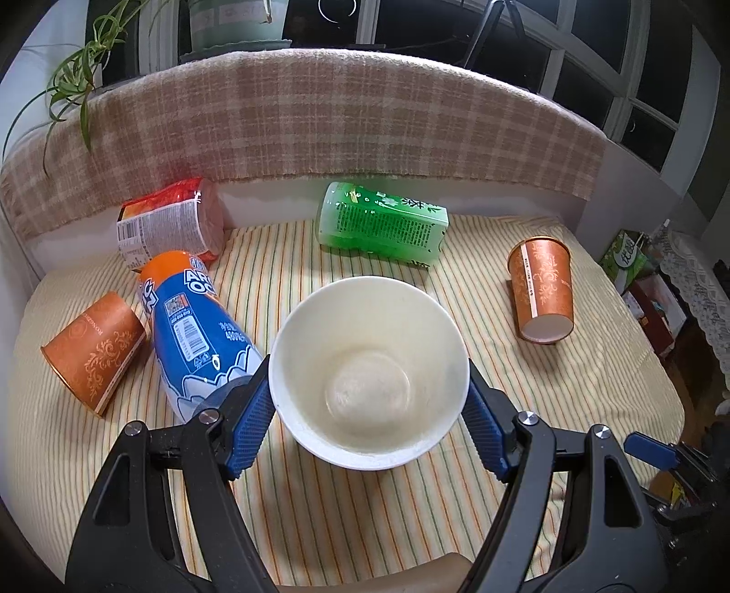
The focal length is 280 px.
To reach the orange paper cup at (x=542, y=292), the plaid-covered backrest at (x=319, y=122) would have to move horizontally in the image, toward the right.
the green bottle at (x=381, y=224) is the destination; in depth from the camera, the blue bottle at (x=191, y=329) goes farther
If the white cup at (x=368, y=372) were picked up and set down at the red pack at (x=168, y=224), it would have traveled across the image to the left.
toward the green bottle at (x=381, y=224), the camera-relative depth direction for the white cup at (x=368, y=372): farther
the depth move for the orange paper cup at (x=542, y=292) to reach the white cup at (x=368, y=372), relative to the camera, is closer
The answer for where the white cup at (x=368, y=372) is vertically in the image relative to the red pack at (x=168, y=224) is down.
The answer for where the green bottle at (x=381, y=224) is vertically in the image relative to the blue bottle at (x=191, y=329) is up.
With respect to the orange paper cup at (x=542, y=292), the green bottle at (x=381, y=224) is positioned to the left in the frame.
